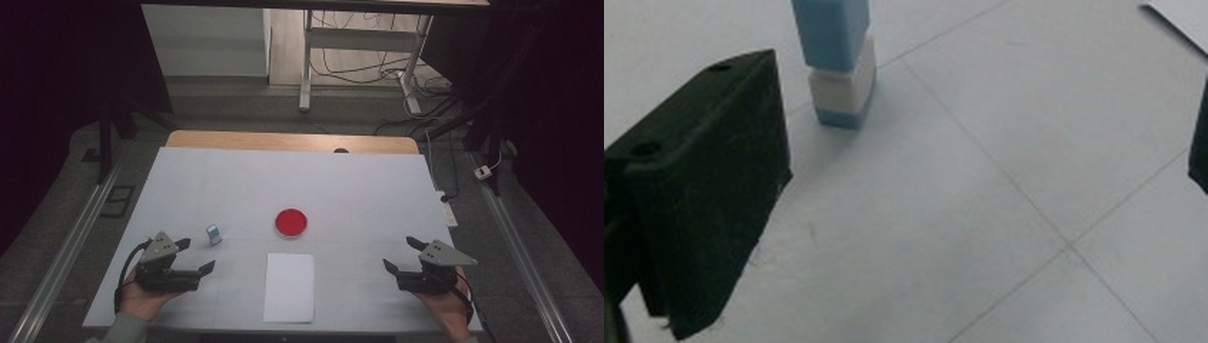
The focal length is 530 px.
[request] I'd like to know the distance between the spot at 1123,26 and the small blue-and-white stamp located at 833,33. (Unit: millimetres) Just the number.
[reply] 125
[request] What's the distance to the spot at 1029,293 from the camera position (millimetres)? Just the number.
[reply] 154
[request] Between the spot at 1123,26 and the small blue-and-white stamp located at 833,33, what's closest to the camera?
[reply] small blue-and-white stamp located at 833,33
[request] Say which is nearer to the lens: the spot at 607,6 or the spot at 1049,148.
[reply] spot at 1049,148
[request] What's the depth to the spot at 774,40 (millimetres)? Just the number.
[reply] 198
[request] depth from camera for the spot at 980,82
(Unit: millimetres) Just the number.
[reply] 190
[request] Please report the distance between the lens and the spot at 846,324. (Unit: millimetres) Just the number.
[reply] 150
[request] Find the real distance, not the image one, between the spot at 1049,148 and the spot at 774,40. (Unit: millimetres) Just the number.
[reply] 107
